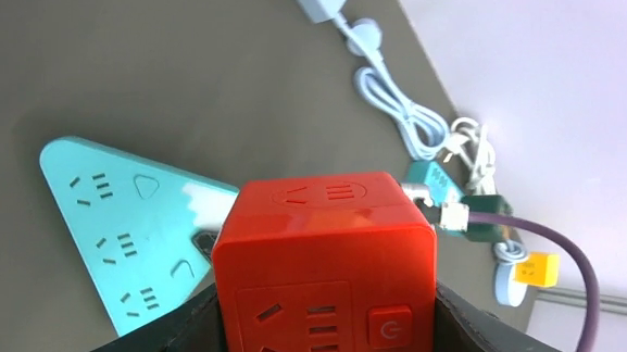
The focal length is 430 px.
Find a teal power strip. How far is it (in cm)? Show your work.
Location: (134, 211)
Opposite edges: (75, 244), (211, 180)
Size in the image = √((211 − 75)² + (244 − 180)²) = 150 px
True size ≈ 9.6 cm
Distance = focal length × true size ÷ size in the image = 430 × 9.6 ÷ 150 = 27.5 cm
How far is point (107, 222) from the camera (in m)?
0.275
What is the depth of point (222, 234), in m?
0.111
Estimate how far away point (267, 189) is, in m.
0.147
